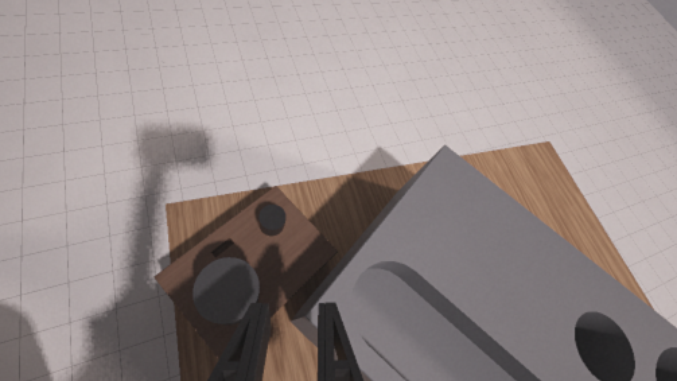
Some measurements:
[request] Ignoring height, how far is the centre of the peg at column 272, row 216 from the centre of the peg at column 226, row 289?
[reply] 0.05 m
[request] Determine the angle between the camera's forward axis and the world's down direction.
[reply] 28°
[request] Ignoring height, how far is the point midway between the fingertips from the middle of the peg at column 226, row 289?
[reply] 0.03 m
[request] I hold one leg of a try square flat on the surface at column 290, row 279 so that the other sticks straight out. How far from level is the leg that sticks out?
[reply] 90°
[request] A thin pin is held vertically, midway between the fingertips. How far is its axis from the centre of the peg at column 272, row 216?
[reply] 0.06 m
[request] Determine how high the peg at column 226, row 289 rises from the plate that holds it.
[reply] 0.03 m
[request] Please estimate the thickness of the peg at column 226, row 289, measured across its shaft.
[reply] 0.03 m
